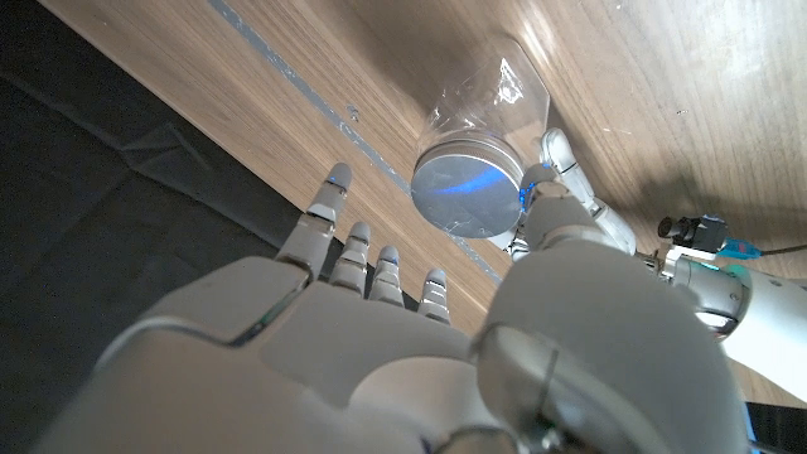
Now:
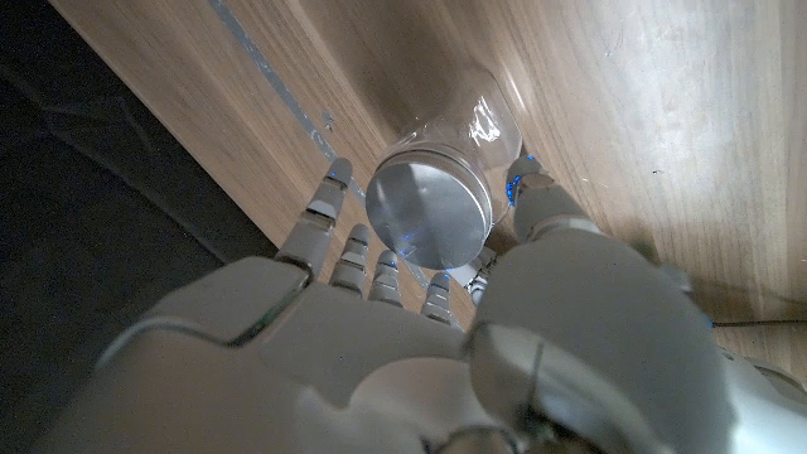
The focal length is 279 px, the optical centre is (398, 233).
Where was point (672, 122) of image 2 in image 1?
[694, 61]
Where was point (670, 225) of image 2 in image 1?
[698, 160]
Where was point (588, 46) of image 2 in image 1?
[599, 0]
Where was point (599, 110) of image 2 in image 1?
[616, 61]
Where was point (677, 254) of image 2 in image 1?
[708, 185]
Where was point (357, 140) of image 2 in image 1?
[381, 125]
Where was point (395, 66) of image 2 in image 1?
[408, 52]
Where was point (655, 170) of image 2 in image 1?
[679, 111]
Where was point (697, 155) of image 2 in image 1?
[724, 90]
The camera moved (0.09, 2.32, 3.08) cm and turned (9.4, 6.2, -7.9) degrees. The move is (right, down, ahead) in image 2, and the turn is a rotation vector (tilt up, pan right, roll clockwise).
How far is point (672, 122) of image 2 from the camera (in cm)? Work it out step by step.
Match in image 1: (694, 61)
Lens distortion: small, but non-square pixels can throw off triangulation
Estimated depth ≈ 18.6 cm
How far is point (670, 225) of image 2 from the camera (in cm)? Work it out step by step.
Match in image 1: (698, 160)
Lens distortion: small
Corrected for the turn = (698, 160) rotated by (-9.4, -6.2, 7.9) degrees = (639, 247)
Disparity in x = 639 - 670 = -31 px
Pixels from centre = 639 - 398 = 241 px
Depth = (focal length · move right - pixels from centre · move ahead) / disparity = (279 · 0.09 - 241 · 3.08) / (-31) = (25.11 - 742.28) / (-31) = -717.17 / (-31) = 23.1 cm
